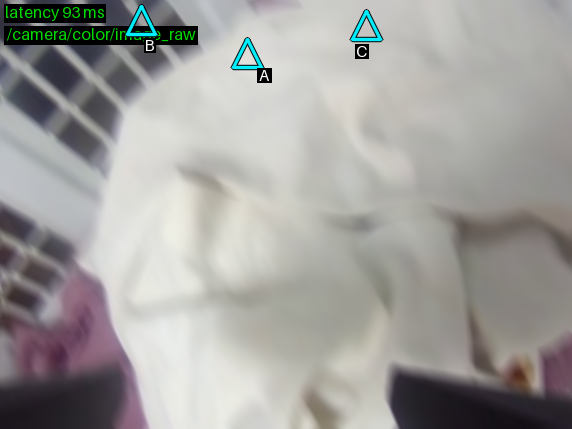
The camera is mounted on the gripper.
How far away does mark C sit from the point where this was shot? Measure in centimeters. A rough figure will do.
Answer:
22cm
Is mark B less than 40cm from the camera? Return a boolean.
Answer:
true
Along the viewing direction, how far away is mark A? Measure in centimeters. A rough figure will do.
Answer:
23cm
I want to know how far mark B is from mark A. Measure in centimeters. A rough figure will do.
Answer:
7cm
